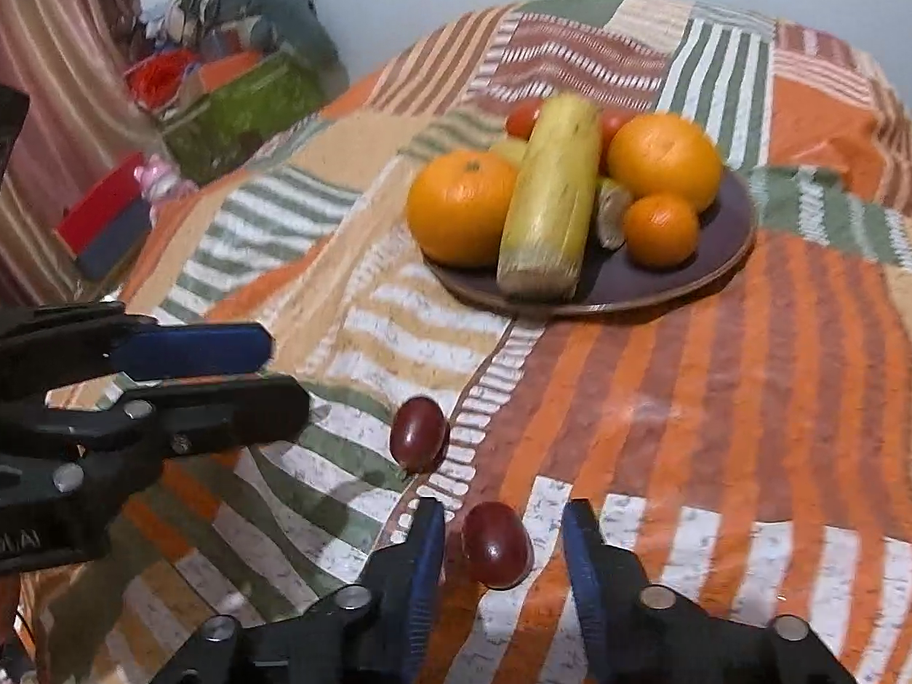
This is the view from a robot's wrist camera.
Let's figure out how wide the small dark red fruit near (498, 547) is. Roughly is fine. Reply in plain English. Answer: The true width of the small dark red fruit near (498, 547) is 19 mm.
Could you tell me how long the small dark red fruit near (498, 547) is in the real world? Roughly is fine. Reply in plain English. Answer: The estimated length of the small dark red fruit near (498, 547) is 27 mm.
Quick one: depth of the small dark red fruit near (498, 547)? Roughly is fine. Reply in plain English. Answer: Looking through the camera, the small dark red fruit near (498, 547) is about 123 mm away.
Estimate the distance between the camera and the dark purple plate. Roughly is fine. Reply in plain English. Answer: The z-distance from the camera to the dark purple plate is 201 mm.
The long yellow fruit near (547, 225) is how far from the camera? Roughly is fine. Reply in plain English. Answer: In camera coordinates, the long yellow fruit near (547, 225) has a depth of 169 mm.
